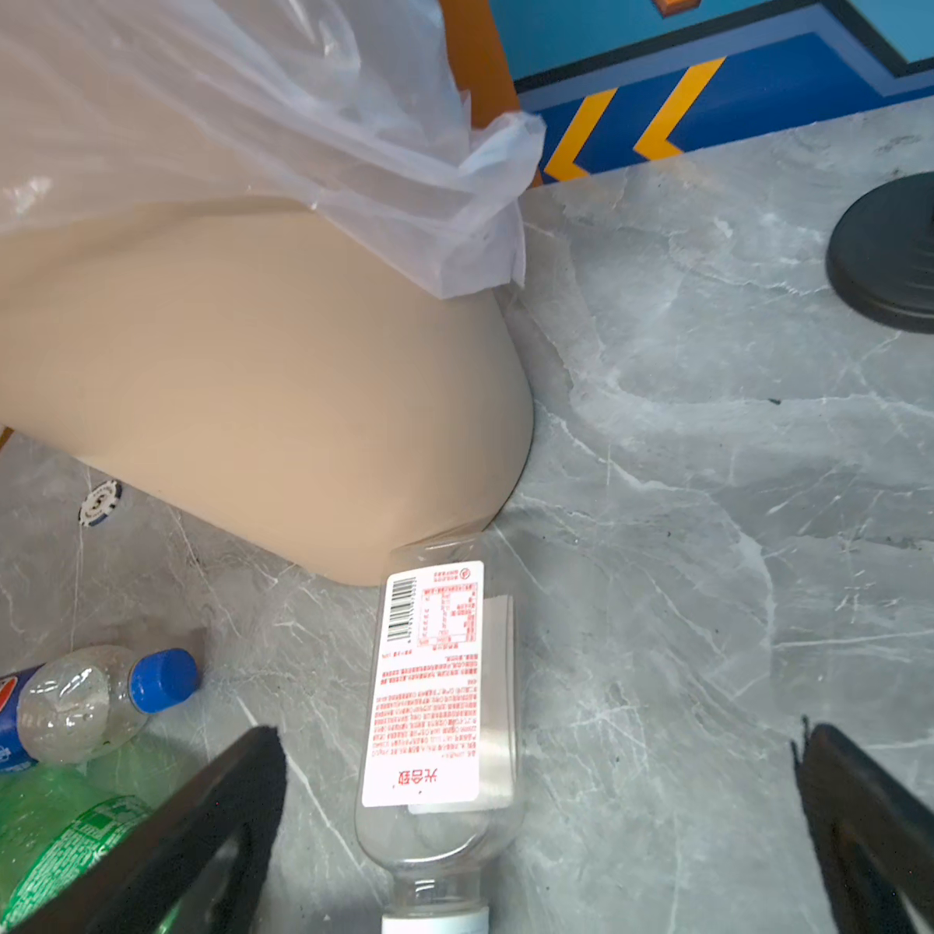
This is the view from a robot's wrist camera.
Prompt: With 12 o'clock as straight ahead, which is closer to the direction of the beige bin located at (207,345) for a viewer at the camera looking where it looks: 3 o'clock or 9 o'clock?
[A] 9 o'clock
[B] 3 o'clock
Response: [A] 9 o'clock

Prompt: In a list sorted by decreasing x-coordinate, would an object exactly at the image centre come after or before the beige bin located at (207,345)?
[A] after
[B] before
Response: [B] before

